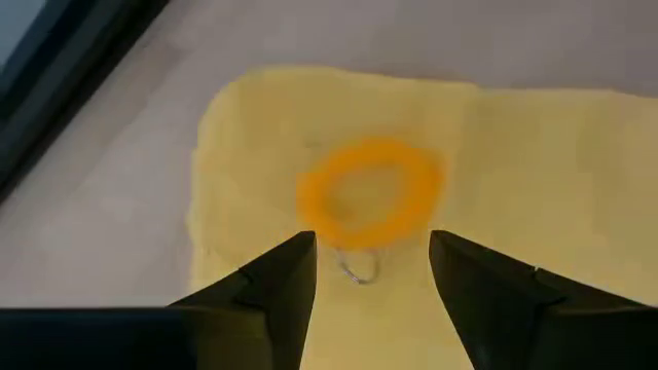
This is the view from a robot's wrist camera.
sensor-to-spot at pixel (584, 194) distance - 12.4 cm
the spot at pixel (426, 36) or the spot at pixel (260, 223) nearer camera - the spot at pixel (426, 36)
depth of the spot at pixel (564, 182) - 12.3 cm
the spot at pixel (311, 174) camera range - 13.2 cm
